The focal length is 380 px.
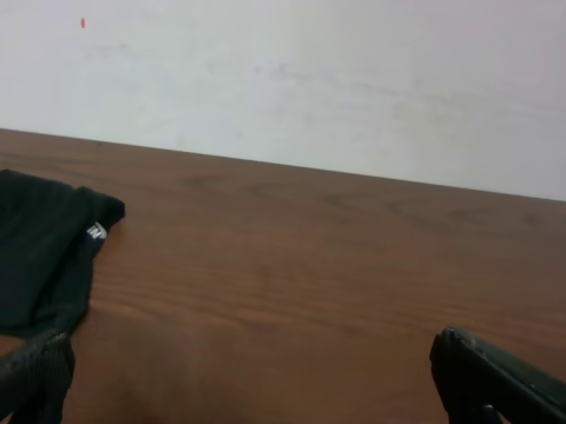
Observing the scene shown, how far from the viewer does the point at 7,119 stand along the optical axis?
1.785ft

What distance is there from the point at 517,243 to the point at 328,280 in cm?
31.9

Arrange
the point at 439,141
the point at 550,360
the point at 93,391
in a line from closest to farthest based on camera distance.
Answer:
the point at 93,391 → the point at 550,360 → the point at 439,141

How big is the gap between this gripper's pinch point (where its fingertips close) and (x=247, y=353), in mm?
216

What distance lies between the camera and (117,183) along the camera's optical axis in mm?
475

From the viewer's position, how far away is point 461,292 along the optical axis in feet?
1.39

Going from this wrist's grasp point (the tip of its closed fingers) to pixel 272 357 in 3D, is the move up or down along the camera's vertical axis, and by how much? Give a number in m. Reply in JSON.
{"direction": "down", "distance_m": 0.080}

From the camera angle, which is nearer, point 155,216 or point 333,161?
point 155,216

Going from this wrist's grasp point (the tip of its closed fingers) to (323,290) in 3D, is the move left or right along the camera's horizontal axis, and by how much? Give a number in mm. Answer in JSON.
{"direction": "right", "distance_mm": 47}

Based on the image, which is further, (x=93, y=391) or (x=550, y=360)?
(x=550, y=360)

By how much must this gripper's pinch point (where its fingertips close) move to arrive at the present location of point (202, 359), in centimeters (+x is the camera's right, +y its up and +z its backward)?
(-5.3, -7.7, -18.7)

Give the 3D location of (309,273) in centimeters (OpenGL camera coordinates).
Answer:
(2.6, -6.4, -39.8)

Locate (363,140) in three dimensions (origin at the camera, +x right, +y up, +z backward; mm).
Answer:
(128, 115, -627)

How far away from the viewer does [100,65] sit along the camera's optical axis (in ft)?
1.72

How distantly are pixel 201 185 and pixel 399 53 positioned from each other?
0.34 meters

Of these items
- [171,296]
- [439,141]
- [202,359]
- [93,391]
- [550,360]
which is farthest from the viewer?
[439,141]

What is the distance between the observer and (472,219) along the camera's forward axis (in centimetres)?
58.6

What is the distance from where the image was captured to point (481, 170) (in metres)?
0.68

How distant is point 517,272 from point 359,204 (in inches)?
8.22

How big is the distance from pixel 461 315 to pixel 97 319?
33.9 cm

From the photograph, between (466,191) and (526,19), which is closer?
(526,19)

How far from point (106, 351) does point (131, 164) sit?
32.1 centimetres

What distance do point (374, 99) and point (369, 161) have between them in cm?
10.4

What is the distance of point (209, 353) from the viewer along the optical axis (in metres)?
0.29

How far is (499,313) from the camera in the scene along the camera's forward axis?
40.7cm

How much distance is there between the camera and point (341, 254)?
0.44 metres

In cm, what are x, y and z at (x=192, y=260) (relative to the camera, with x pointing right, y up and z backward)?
(-9.0, -4.9, -37.6)
